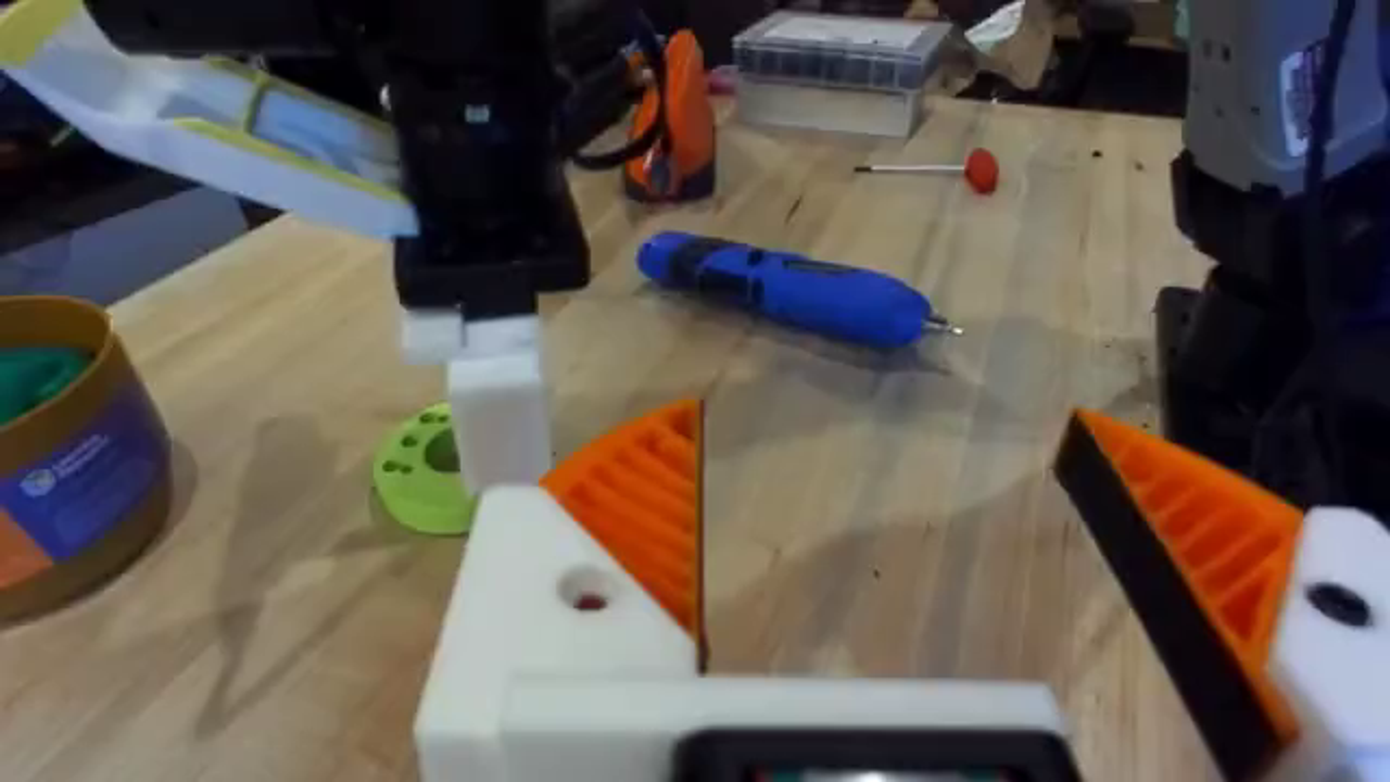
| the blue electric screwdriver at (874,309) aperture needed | 4.3 centimeters |
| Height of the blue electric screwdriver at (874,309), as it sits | 4.2 centimeters |
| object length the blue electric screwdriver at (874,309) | 22.1 centimeters |
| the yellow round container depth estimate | 34.0 centimeters |
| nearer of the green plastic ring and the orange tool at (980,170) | the green plastic ring |
